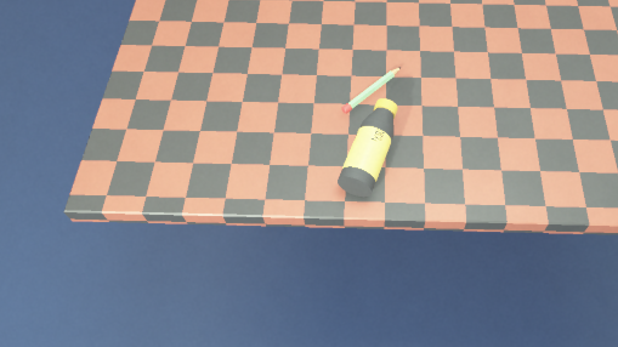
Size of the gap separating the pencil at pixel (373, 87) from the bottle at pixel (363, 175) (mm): 27 millimetres
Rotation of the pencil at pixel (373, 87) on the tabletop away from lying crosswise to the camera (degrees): 41°
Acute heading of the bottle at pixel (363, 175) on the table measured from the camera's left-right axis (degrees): 68°
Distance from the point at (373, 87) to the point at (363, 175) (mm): 160 millimetres
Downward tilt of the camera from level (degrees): 60°
